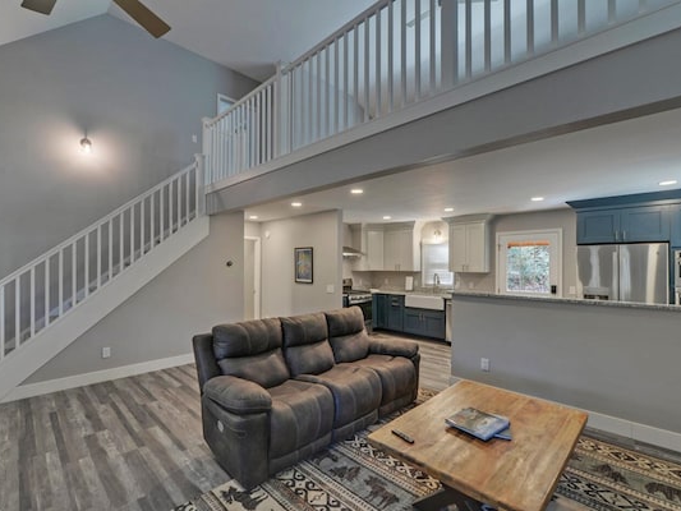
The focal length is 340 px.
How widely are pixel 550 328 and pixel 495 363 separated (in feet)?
2.28

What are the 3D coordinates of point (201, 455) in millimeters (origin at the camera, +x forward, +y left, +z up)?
(2610, 1070, -1531)

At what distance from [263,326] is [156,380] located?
2.13m

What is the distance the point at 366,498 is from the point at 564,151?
9.50 feet

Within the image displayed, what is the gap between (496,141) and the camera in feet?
6.85

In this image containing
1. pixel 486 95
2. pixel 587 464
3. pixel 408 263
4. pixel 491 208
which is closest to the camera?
pixel 486 95

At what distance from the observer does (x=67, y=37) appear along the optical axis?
478 cm

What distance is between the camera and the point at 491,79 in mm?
2080

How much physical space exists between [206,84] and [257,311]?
4540mm

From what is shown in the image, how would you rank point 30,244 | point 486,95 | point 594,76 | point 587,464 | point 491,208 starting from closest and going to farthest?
point 594,76 < point 486,95 < point 587,464 < point 30,244 < point 491,208

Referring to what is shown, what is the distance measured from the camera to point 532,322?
3531 millimetres

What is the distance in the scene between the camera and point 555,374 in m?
3.40

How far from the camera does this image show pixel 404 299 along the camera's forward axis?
6890 mm

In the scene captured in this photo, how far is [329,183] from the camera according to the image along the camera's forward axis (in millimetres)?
3203

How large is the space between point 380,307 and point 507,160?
4847 mm

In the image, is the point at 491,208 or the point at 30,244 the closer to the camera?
the point at 30,244

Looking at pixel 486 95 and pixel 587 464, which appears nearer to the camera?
pixel 486 95

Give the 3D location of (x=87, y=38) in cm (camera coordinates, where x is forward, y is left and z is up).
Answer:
(496, 372, 318)

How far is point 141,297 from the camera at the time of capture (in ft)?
14.6

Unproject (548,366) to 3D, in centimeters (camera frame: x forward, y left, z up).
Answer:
(344, -204, -109)

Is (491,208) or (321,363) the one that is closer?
(321,363)

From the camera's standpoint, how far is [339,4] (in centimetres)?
477

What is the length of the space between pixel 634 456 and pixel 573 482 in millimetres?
745
